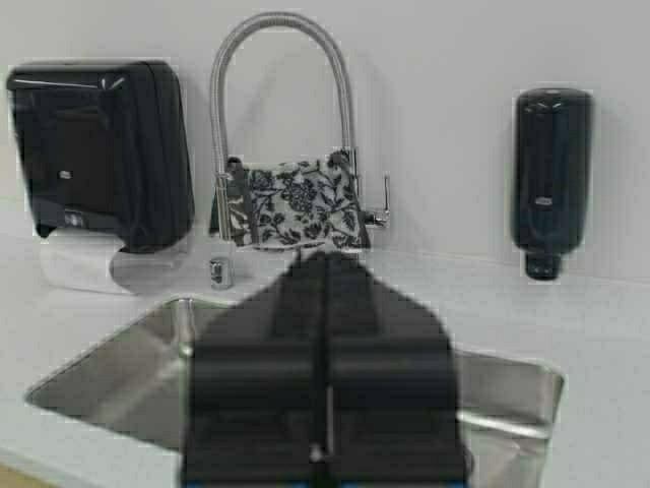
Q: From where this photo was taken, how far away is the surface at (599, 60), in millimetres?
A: about 874 mm
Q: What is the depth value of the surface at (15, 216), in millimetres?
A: about 1510 mm
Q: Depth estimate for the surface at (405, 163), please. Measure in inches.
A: about 41.2 in
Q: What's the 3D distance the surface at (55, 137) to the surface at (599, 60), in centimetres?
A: about 88.6 cm
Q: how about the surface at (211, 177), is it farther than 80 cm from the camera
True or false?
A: true
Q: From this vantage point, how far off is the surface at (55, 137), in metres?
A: about 1.120 m
